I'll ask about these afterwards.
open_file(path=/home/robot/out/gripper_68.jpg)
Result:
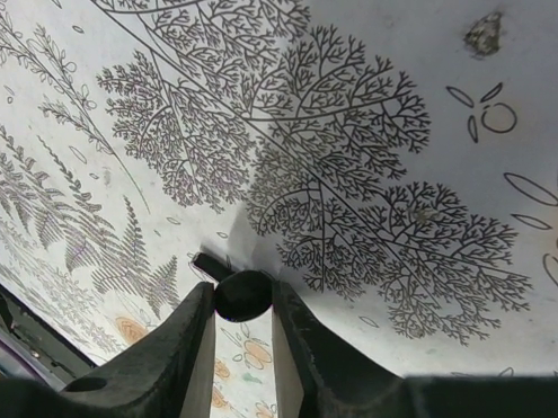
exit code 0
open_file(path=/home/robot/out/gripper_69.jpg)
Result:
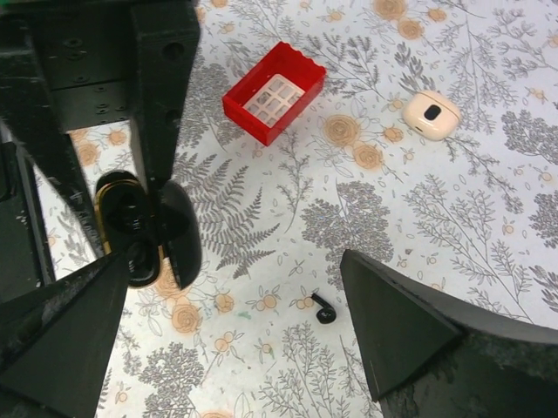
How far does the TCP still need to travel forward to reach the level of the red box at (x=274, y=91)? 0.297 m
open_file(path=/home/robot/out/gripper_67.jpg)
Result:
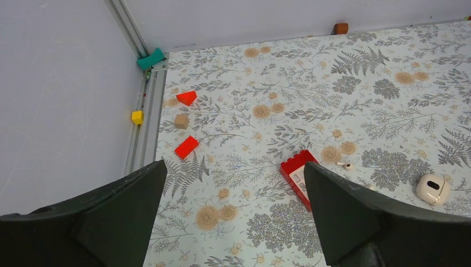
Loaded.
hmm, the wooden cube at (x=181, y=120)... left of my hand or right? left
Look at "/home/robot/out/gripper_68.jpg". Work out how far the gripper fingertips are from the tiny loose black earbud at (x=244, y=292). 0.002 m
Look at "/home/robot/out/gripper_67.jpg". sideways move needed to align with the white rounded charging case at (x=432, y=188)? 0.349 m right
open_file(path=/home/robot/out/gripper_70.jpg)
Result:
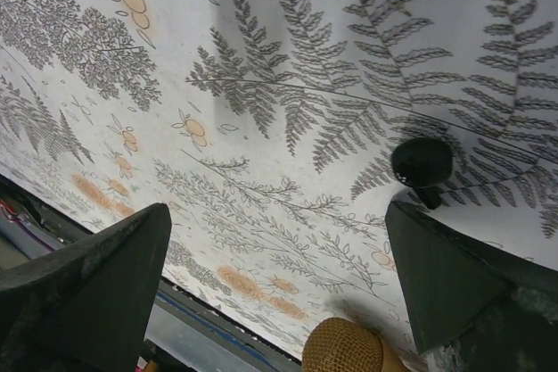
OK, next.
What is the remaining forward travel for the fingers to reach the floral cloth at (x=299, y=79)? 0.021 m
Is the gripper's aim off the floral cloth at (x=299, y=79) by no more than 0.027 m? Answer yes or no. no
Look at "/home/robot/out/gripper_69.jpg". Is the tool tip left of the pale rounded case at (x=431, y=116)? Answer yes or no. yes
